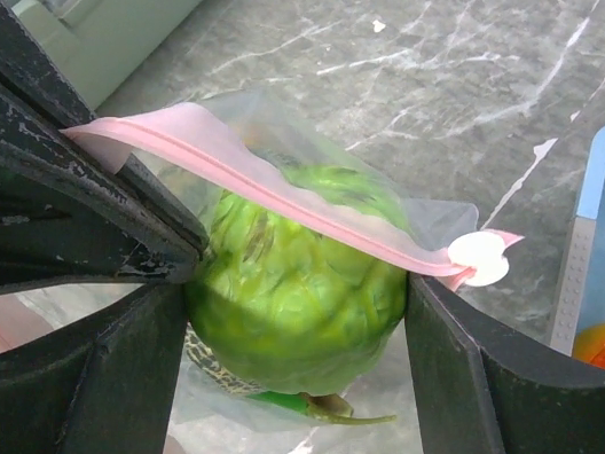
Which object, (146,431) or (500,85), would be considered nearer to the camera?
(146,431)

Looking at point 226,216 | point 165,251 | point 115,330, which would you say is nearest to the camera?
point 115,330

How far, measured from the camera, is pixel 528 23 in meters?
0.405

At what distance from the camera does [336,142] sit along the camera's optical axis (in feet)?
1.349

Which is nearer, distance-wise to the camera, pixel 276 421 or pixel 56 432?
pixel 56 432

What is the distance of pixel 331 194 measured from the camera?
0.421 ft

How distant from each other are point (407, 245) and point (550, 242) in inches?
10.67

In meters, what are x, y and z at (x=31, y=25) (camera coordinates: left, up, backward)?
(0.192, 0.143, -0.353)

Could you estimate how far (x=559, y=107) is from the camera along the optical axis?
381 mm

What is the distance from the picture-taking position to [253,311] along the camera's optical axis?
12.7 cm

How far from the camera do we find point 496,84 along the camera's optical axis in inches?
15.64

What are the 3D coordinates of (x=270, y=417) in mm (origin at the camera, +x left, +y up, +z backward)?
(23, -140, -368)

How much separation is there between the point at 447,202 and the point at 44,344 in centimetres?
32.1

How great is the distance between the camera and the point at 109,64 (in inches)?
17.36

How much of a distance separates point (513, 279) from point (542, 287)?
20 millimetres

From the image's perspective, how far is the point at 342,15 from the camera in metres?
0.447

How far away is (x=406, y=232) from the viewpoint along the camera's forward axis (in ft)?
0.451

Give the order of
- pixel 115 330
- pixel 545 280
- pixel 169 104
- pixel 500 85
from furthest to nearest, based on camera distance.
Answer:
pixel 169 104 → pixel 500 85 → pixel 545 280 → pixel 115 330

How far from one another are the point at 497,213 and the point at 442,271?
10.23 inches

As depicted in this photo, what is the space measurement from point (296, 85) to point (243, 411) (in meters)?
0.273

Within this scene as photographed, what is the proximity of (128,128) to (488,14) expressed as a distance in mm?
408

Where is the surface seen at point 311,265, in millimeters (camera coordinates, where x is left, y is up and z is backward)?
(-2, -10, -127)
